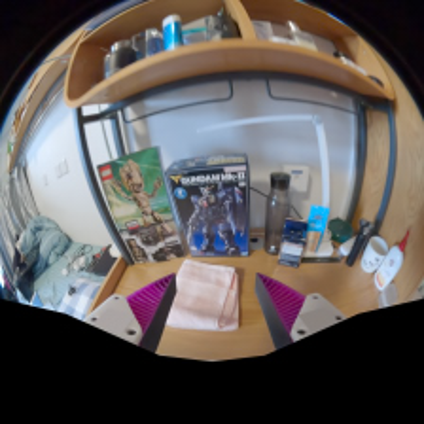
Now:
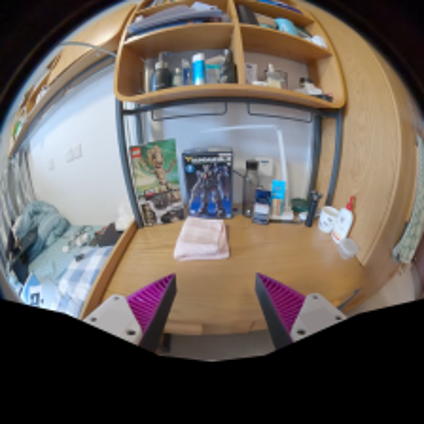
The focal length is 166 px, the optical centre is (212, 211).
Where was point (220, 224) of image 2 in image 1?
[229, 274]
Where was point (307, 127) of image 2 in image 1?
[350, 120]
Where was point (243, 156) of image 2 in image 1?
[266, 165]
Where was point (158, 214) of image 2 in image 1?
[148, 251]
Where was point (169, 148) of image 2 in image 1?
[149, 162]
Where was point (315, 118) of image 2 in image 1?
[360, 108]
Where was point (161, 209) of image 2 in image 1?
[152, 245]
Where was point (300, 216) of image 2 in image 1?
[340, 250]
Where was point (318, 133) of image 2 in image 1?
[364, 129]
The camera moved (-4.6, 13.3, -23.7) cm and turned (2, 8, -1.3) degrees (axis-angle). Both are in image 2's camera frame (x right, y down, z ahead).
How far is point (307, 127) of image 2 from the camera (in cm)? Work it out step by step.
Match in image 1: (350, 120)
Lens distortion: too large to triangulate
Depth ~ 67.0 cm
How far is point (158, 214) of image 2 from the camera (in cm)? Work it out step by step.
Match in image 1: (148, 251)
Lens distortion: too large to triangulate
Depth ~ 71.8 cm
